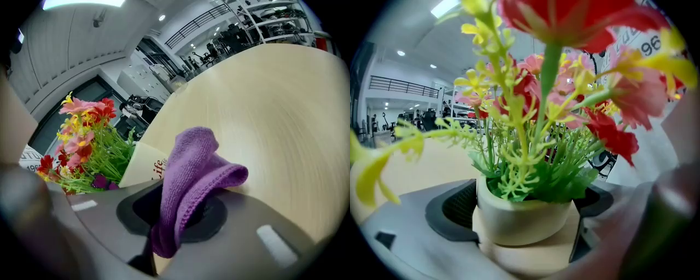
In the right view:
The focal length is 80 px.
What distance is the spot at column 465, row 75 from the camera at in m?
Its depth is about 2.35 m.

